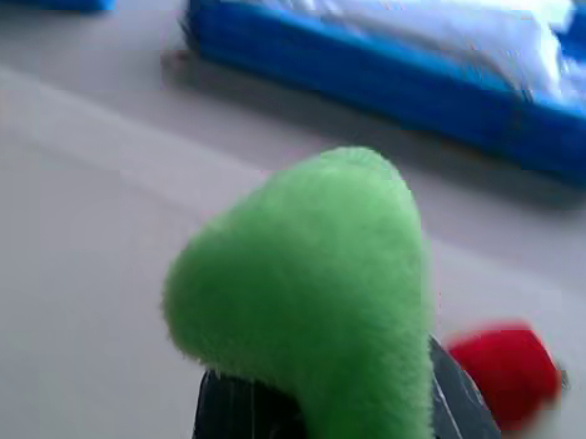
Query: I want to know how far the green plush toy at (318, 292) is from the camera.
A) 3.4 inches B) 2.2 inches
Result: B
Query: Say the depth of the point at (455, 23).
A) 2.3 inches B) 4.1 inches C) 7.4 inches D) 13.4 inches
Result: D
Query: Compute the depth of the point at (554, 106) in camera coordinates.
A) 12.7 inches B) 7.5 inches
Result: A
